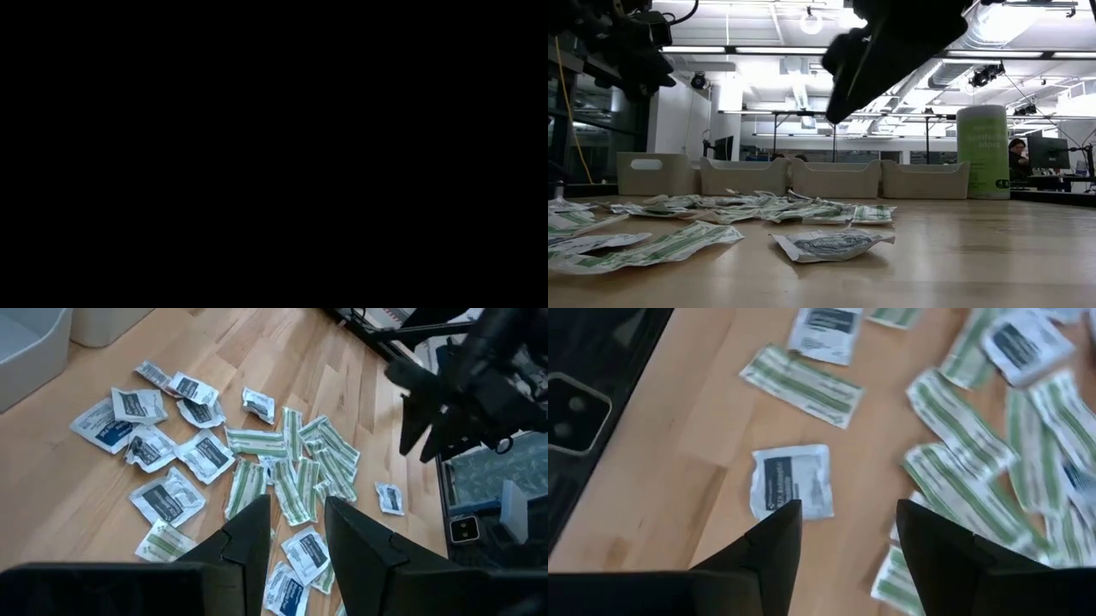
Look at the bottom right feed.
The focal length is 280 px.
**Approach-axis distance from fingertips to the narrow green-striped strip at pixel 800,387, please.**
Approx. 0.116 m

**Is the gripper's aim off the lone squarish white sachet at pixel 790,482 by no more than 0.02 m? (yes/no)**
No

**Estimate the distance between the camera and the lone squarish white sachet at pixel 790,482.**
Approx. 0.191 m

